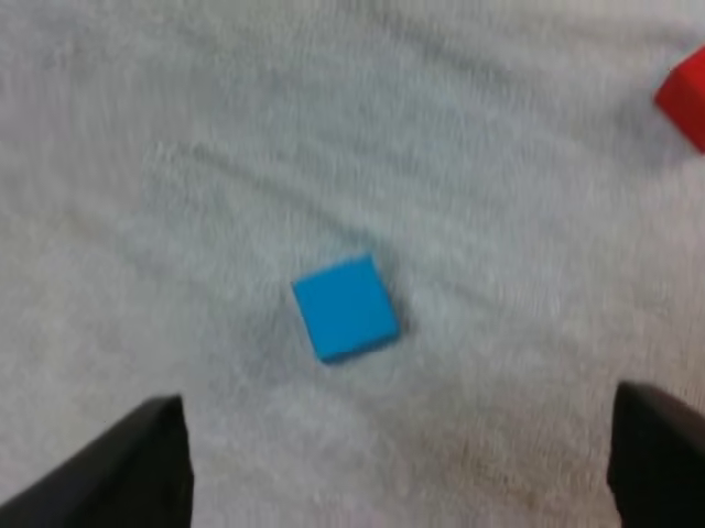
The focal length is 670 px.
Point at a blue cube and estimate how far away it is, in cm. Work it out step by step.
Position in the image: (344, 299)
Endpoints: (331, 268), (361, 351)
Apparent size = √((361 - 331)² + (351 - 268)²) = 88 px
True size ≈ 4.1 cm
Depth = focal length × true size / apparent size = 670 × 4.1 / 88 = 31.2 cm
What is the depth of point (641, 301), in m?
0.331
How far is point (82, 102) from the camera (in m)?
0.382
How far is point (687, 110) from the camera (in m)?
0.327
